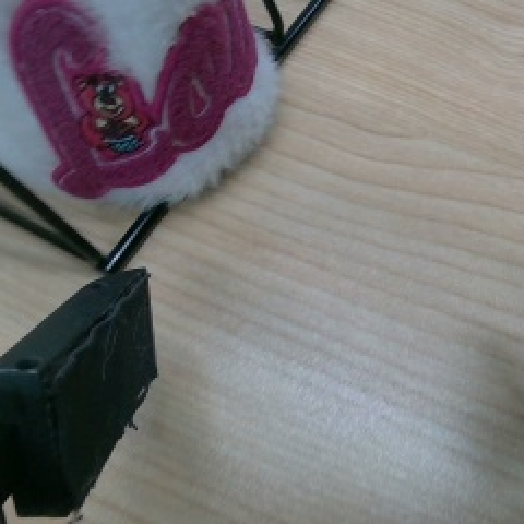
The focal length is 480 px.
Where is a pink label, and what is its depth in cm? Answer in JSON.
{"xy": [121, 136], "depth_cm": 10.8}
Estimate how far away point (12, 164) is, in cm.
11.7
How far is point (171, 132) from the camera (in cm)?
11.1
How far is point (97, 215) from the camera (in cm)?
13.1
